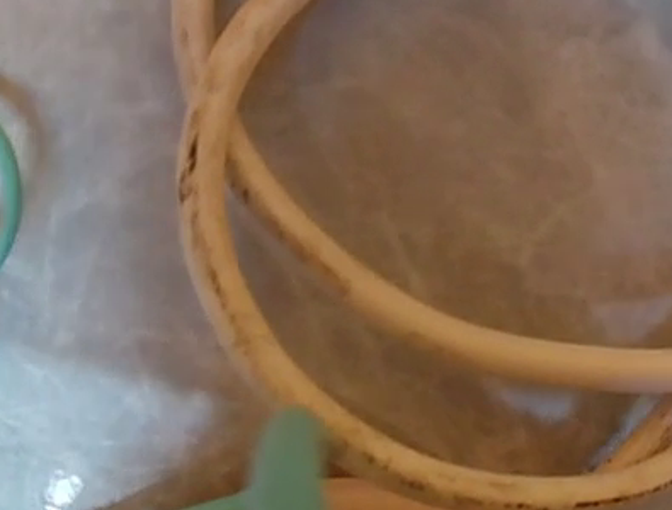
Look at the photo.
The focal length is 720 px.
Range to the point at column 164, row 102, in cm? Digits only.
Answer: 11.9
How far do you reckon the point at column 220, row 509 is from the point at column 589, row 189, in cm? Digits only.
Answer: 9.0
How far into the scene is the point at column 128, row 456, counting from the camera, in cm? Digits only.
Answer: 13.0
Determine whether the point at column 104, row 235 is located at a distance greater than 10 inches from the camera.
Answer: No.
